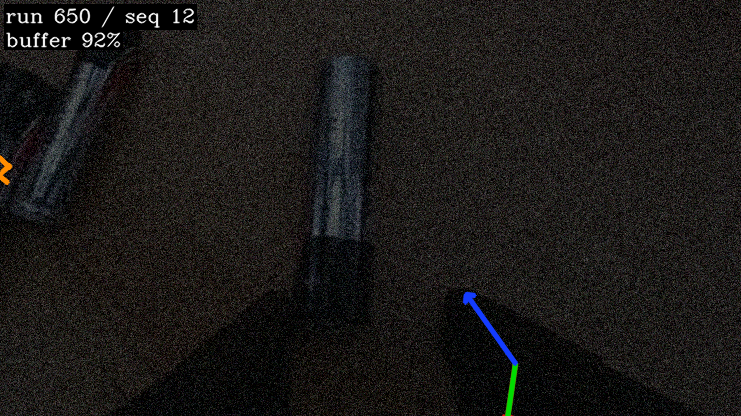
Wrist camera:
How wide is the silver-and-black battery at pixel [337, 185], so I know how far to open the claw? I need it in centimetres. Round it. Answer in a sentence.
Side to side, the width of the silver-and-black battery at pixel [337, 185] is about 1 centimeter.
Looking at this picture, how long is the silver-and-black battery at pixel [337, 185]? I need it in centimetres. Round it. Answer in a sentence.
In the real world, the longest dimension of the silver-and-black battery at pixel [337, 185] is about 5 centimeters.
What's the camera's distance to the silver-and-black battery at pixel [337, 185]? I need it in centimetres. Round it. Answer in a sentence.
The range from the camera to the silver-and-black battery at pixel [337, 185] is 11 centimeters.
